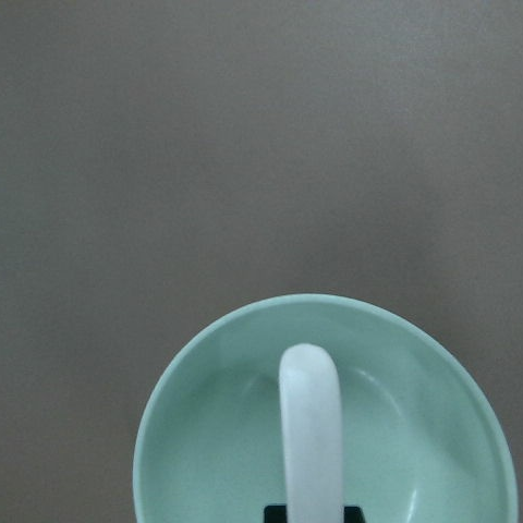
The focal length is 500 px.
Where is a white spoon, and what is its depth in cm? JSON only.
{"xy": [309, 435], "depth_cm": 12.7}
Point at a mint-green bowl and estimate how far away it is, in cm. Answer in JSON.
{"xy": [204, 435], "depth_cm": 22.1}
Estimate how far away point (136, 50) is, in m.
0.275
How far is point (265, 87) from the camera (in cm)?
25.7
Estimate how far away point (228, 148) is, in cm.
25.7
